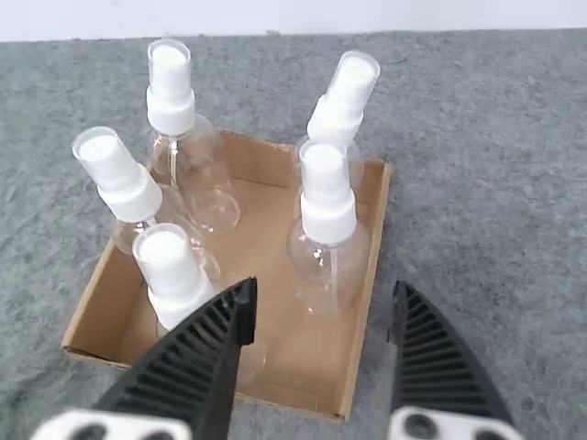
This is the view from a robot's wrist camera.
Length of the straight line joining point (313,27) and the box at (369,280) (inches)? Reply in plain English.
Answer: Close to 11.2 inches.
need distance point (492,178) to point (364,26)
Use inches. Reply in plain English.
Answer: They're about 7.7 inches apart.
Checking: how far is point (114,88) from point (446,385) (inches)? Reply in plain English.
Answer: They're about 15.2 inches apart.
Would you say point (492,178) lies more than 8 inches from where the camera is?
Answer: yes
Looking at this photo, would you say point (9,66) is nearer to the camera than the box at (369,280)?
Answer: no
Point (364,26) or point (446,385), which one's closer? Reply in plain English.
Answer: Point (446,385).
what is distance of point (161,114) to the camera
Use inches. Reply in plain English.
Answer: I'd estimate 7.8 inches.
